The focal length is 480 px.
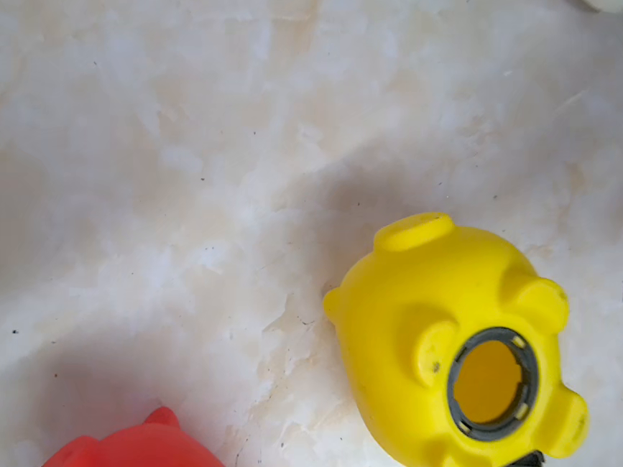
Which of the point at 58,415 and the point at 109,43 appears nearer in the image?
the point at 58,415

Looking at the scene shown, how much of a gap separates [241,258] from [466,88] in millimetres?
184

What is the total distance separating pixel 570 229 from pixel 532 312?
0.502 feet

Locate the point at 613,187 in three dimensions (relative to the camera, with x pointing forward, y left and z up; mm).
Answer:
(350, -203, 26)

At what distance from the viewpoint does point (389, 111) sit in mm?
325

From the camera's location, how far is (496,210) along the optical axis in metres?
0.329

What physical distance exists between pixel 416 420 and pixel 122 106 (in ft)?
0.759

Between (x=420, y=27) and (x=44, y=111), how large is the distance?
0.242m

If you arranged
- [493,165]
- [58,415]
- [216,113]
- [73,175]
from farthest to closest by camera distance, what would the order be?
1. [493,165]
2. [216,113]
3. [73,175]
4. [58,415]

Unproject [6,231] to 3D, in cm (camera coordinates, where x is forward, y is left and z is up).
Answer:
(26.3, 17.4, 0.1)

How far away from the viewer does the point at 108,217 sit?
277 mm

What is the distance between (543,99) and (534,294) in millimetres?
188

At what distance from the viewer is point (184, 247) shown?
0.928 feet

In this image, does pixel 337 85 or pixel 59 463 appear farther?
pixel 337 85

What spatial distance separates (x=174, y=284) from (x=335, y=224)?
0.104m

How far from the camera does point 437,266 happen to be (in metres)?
0.213

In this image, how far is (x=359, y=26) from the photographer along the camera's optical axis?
332mm

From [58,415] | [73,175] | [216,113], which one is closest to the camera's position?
[58,415]

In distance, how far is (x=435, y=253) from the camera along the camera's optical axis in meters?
0.219

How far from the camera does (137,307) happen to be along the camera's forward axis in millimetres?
271

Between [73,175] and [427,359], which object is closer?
[427,359]

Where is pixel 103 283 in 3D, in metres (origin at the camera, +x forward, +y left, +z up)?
(0.269, 0.121, -0.027)

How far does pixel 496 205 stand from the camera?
33.0cm
